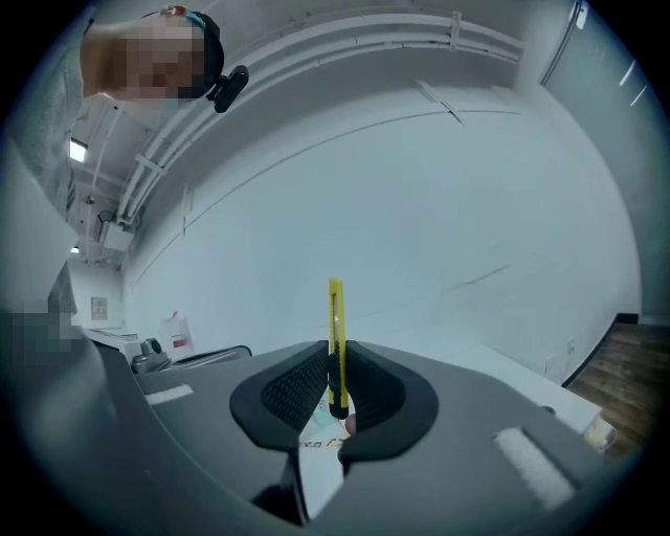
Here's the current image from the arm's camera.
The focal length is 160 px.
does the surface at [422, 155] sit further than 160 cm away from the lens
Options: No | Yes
No

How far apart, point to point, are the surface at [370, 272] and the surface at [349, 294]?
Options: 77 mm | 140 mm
140 mm

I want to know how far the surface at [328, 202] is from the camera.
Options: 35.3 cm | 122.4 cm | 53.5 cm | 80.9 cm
80.9 cm

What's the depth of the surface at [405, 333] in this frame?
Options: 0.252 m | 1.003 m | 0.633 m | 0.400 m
0.633 m

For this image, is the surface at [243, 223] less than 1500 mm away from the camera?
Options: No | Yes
Yes

